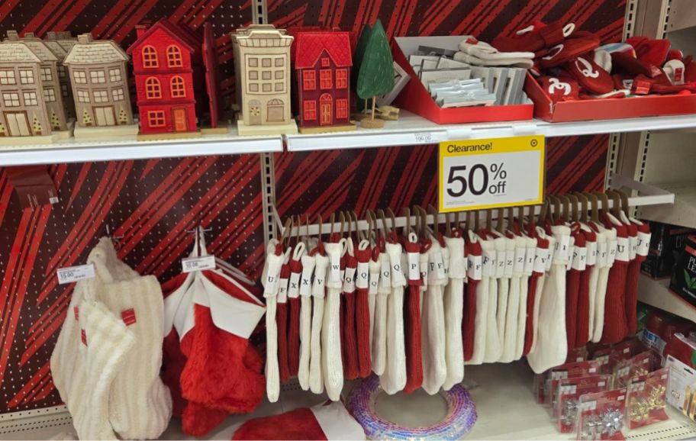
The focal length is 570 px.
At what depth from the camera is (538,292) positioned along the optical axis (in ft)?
5.38

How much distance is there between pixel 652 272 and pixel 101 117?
175 centimetres

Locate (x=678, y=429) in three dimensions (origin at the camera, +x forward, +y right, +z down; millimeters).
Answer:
(1696, 987, 626)

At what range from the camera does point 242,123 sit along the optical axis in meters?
1.31

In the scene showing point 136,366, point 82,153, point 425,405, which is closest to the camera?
point 82,153

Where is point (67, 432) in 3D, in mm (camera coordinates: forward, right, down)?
(1707, -844, 637)

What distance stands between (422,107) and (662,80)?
0.65m

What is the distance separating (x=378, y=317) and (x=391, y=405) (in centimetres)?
42

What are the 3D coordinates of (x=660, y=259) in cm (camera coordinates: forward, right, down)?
(189, 104, 13)

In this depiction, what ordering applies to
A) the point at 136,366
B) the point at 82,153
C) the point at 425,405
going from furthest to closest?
the point at 425,405, the point at 136,366, the point at 82,153

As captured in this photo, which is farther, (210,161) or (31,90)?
(210,161)

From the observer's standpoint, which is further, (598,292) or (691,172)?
(691,172)

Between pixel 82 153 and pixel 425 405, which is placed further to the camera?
pixel 425 405

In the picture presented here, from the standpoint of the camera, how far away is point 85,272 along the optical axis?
1.48 m

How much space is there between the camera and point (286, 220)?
170 centimetres

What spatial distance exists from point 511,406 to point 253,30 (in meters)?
1.36

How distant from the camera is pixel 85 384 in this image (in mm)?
1511

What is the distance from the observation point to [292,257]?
146 centimetres

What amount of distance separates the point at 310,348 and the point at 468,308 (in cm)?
46

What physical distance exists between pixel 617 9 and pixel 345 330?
1.34 metres

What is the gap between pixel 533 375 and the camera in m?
1.94

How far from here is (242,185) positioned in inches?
68.7

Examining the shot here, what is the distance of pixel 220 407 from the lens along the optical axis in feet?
5.17
